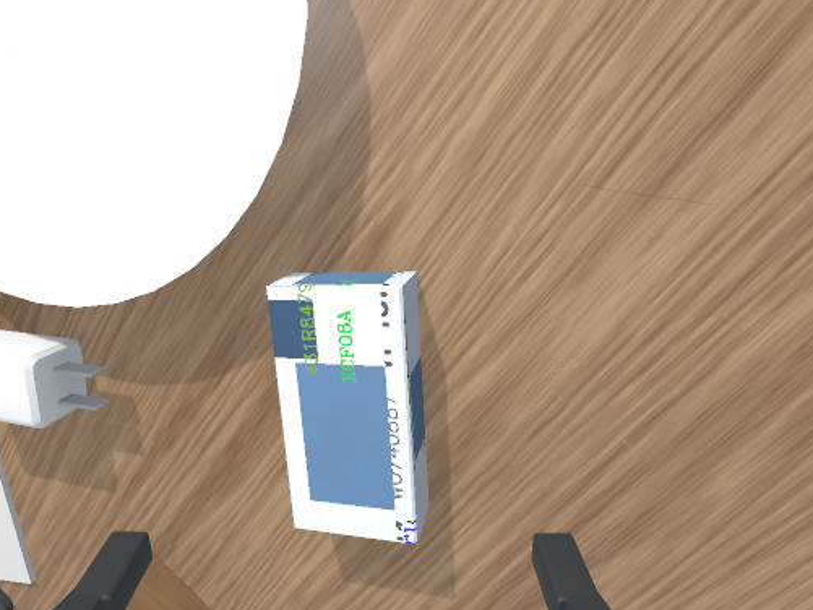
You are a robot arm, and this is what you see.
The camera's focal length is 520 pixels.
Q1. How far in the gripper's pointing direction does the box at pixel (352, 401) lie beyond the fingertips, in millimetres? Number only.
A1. 44

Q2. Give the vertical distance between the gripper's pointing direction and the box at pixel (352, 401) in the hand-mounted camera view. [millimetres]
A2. up: 9

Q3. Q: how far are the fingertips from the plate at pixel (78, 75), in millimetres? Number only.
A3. 163

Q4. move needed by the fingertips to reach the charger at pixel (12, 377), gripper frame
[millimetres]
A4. left: 119, then up: 2, then forward: 71

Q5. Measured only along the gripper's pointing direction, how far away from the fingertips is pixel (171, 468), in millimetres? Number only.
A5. 82

